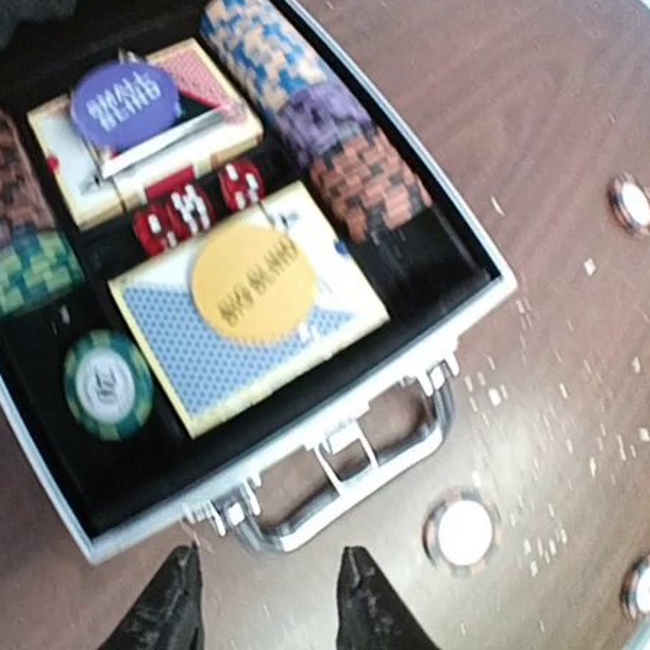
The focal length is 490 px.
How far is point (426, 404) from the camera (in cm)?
20.8
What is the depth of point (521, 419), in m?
0.212
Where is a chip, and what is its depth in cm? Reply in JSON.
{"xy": [109, 378], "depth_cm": 18.0}
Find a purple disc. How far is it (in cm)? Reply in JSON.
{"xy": [125, 103], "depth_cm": 18.5}
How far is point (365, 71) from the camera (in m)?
0.250
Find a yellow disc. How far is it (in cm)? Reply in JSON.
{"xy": [254, 281], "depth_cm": 18.3}
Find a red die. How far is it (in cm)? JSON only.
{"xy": [241, 178], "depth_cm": 20.4}
